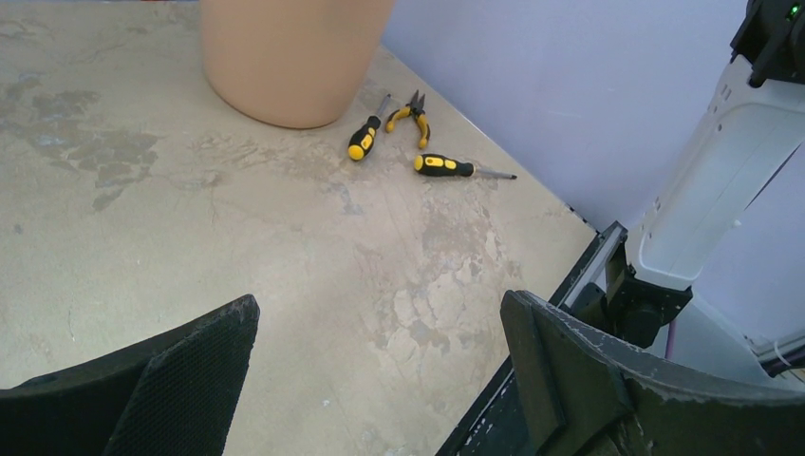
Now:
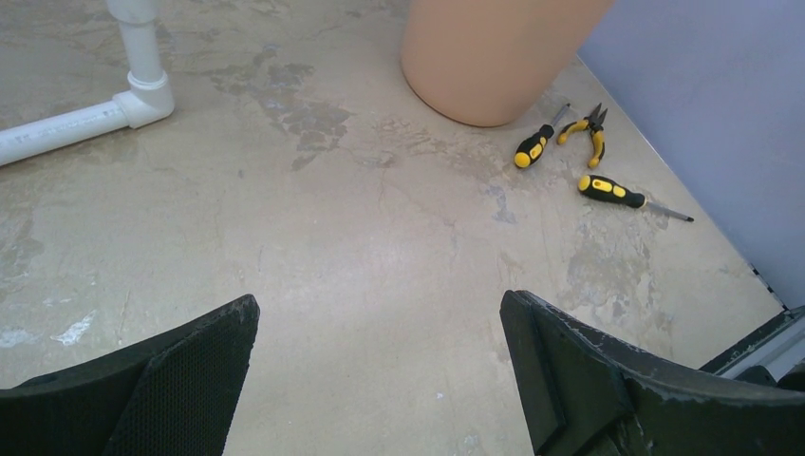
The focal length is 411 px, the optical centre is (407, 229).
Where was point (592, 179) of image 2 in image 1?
[424, 157]
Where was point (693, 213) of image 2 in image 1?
[515, 171]
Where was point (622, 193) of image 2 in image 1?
[453, 165]
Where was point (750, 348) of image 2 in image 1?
[582, 271]
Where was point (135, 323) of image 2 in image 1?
out of view
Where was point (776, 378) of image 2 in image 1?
[604, 290]
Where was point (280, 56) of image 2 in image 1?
[47, 85]
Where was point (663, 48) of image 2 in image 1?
[456, 35]
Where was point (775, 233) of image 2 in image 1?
[576, 174]
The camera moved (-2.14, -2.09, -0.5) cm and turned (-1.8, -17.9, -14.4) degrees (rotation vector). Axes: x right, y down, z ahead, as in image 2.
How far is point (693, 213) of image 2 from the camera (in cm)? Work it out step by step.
Match in image 1: (515, 171)
Lens distortion: small
Without the rotation = (515, 171) rotated by (1.8, 17.9, 14.4) degrees = (685, 199)
Parallax in y = 199 - 213 = -14 px
Pixels from centre = 199 - 229 = -30 px
Depth = (focal length * move down - pixels from centre * move ahead) / parallax = (411 * (-2.09) - (-30) * (-0.5)) / (-14) = (-858.99 - 15) / (-14) = -873.99 / (-14) = 62.4 cm
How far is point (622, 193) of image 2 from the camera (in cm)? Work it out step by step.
Match in image 1: (453, 165)
Lens distortion: small
Without the rotation = (453, 165) rotated by (1.8, 17.9, 14.4) degrees = (610, 177)
Parallax in y = 177 - 193 = -16 px
Pixels from centre = 177 - 229 = -52 px
Depth = (focal length * move down - pixels from centre * move ahead) / parallax = (411 * (-2.09) - (-52) * (-0.5)) / (-16) = (-858.99 - 26) / (-16) = -884.99 / (-16) = 55.3 cm
